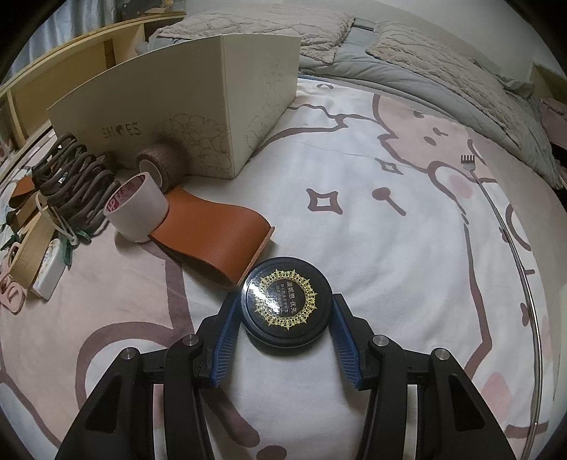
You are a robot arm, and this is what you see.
Depth check: is the tan leather strip near (213, 230) in front of the surface at (259, 404) from the camera's point of view?
[1] Yes
[2] No
-> 2
Could you tell me how far apart the round black tin near (286, 304) and the surface at (224, 128) really are?
[1] 12.0 centimetres
[2] 20.0 centimetres
-> 1
What's nearer the camera in this picture, the surface at (105, 224) or the round black tin near (286, 304)?
[1] the surface at (105, 224)
[2] the round black tin near (286, 304)
-> 2
